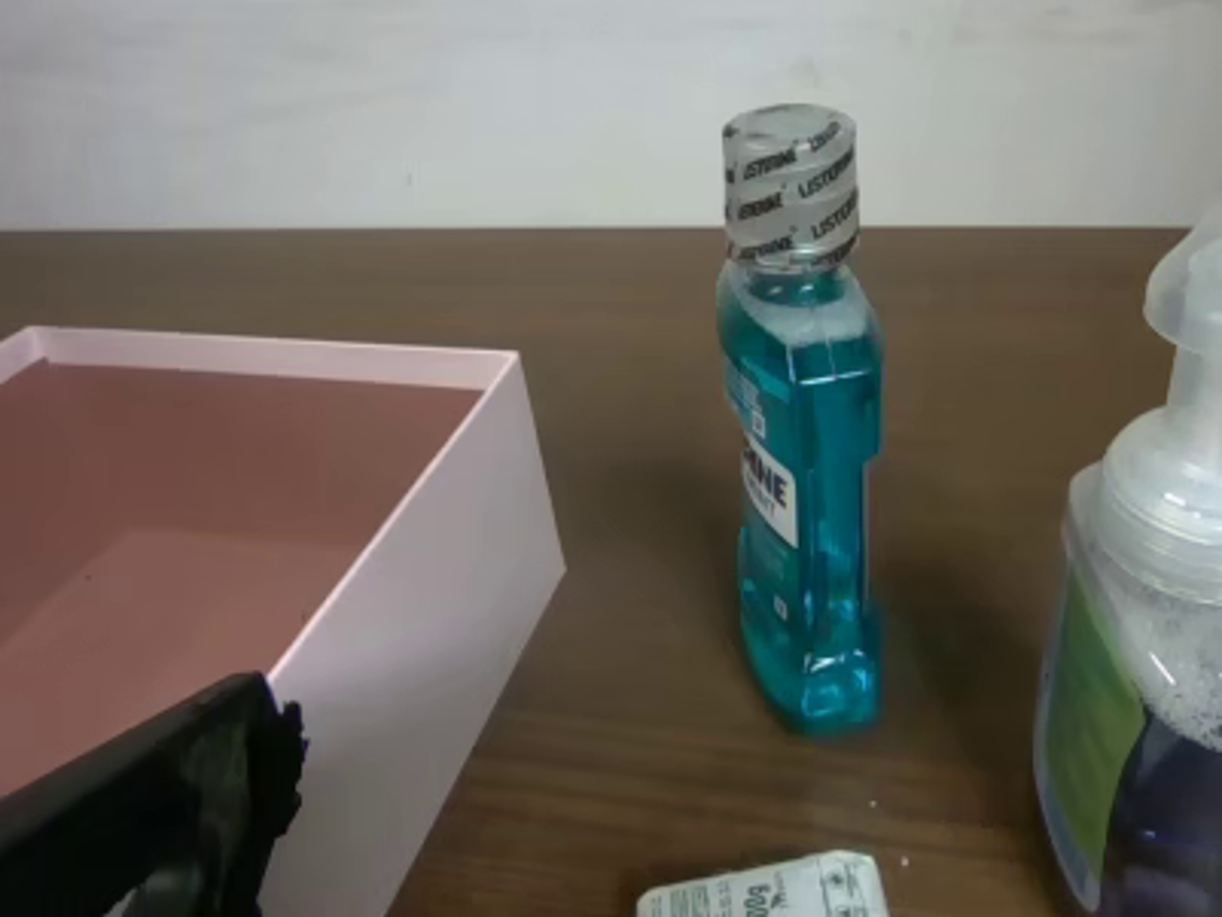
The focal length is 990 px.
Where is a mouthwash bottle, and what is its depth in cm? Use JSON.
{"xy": [796, 312], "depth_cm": 23.1}
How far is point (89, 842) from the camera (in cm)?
6.9
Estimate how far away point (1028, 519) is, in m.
0.374
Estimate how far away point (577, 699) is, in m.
0.311
